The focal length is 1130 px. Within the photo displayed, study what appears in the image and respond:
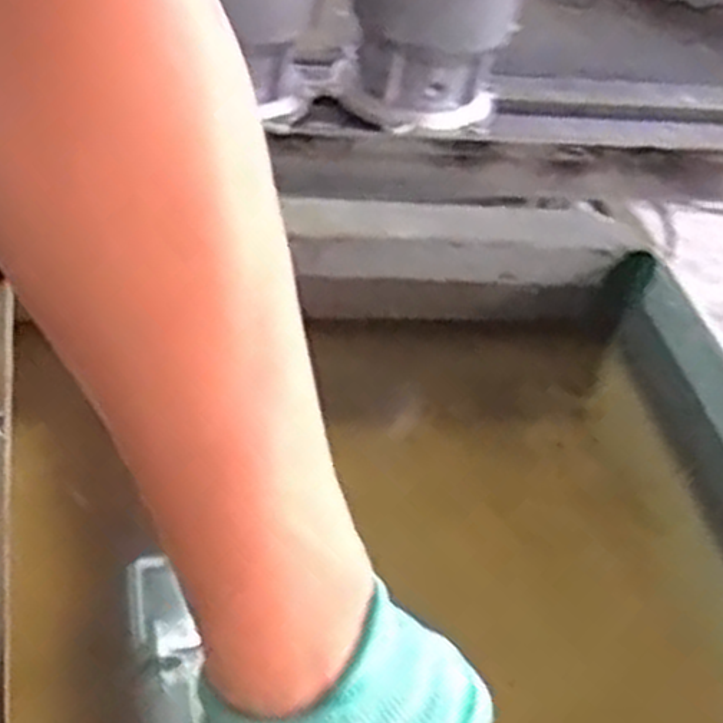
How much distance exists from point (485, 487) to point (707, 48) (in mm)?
553

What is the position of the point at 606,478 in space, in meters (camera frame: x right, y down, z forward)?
(0.158, 0.076, 0.756)

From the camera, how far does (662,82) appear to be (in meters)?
1.011

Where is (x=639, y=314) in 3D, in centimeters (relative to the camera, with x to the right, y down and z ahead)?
(18.4, -3.2, 77.6)

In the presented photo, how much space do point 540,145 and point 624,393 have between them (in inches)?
8.75

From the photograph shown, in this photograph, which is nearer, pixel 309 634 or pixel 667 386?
pixel 309 634

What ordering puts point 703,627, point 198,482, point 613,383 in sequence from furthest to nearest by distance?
point 613,383 → point 703,627 → point 198,482

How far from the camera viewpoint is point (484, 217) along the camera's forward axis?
77.3 centimetres

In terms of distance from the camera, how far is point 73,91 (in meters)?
0.288

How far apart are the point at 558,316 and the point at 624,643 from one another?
0.220 m

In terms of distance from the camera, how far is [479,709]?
0.406 meters

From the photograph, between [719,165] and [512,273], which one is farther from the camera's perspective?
[719,165]

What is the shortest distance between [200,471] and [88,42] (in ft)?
0.406

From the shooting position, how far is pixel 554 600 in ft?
2.473

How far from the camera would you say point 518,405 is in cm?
78.8

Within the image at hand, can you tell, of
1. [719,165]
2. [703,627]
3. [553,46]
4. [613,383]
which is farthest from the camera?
[553,46]

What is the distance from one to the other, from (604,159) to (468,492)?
1.000 feet

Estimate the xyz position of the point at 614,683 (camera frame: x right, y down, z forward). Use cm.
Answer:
(15.6, 20.0, 72.4)

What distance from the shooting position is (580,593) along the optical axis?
748 millimetres

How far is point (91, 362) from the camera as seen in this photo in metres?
0.329

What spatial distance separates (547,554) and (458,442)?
3.73 inches

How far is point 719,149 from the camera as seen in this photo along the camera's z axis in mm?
945

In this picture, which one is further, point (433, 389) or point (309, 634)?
point (433, 389)
